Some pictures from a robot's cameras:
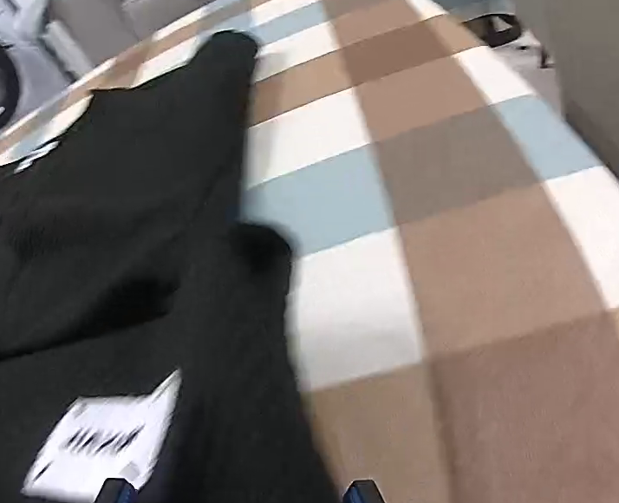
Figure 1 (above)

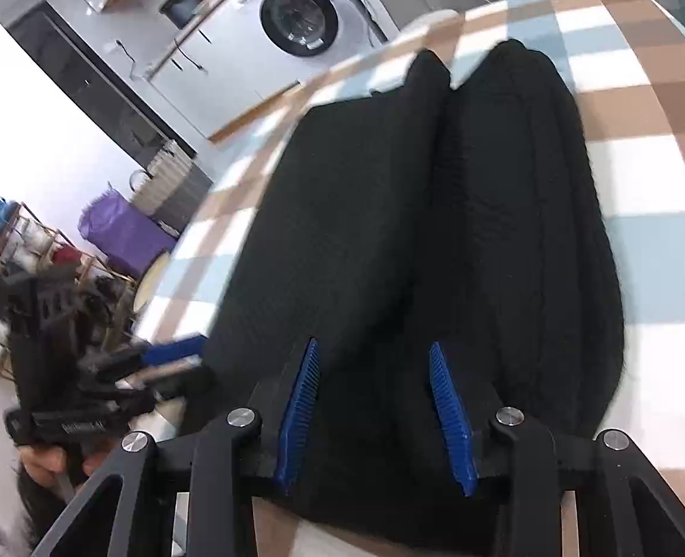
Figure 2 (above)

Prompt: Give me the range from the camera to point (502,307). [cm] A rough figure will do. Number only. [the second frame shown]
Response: 15

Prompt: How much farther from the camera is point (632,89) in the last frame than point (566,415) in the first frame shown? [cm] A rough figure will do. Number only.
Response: 4

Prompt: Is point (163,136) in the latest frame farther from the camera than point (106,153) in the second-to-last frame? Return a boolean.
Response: true

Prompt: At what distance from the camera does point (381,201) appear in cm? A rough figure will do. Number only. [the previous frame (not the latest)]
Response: 24

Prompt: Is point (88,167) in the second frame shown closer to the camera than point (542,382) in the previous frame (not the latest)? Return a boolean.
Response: false

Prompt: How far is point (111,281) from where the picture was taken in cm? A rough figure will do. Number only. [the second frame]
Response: 152

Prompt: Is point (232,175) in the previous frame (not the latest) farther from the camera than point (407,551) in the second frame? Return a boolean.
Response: true

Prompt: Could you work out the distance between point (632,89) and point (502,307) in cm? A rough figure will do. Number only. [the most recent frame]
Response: 21

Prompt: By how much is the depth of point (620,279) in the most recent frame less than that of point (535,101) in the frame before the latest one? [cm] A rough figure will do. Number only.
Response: 11

